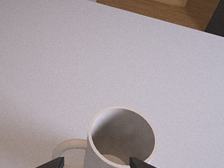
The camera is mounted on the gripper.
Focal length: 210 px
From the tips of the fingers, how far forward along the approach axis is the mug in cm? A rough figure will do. approx. 14 centimeters
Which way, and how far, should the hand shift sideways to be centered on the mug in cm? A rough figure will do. right: 2 centimeters
